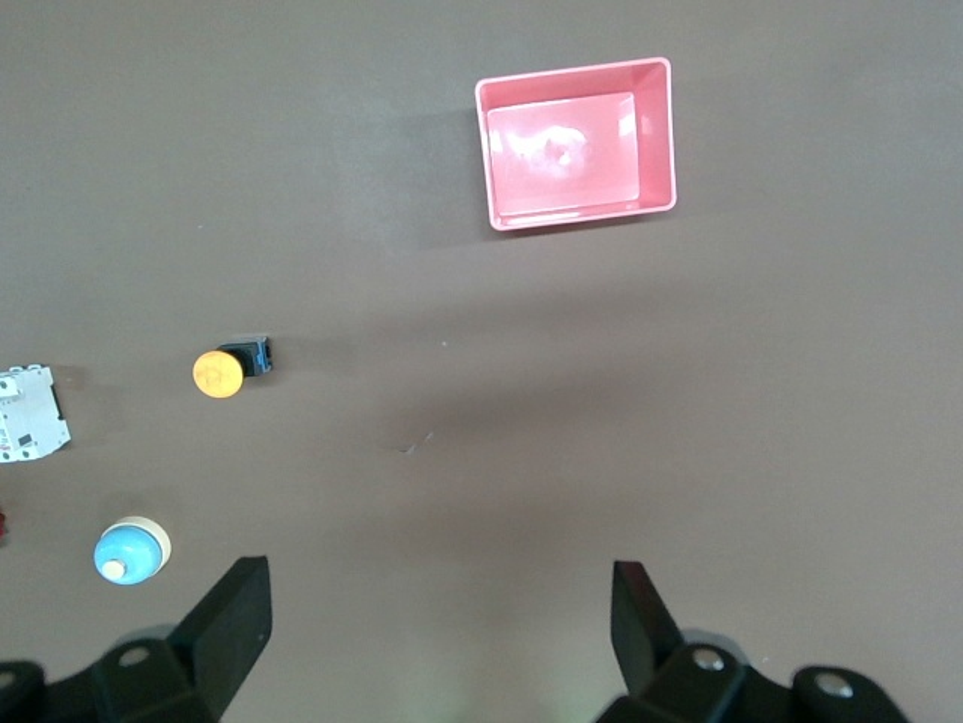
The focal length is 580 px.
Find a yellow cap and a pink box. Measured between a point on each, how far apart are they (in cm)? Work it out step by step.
Yellow cap: pixel (218, 375), depth ≈ 46.3 cm
Pink box: pixel (577, 139), depth ≈ 49.6 cm
Offset across the image ≈ 35.4 cm
Depth offset = 49.6 − 46.3 = 3.3 cm
Total distance = √(offset across the image² + depth offset²) = √(35.4² + 3.3²) = 35.6 cm
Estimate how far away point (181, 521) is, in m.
0.58
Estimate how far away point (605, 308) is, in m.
0.54
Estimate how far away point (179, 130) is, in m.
0.49
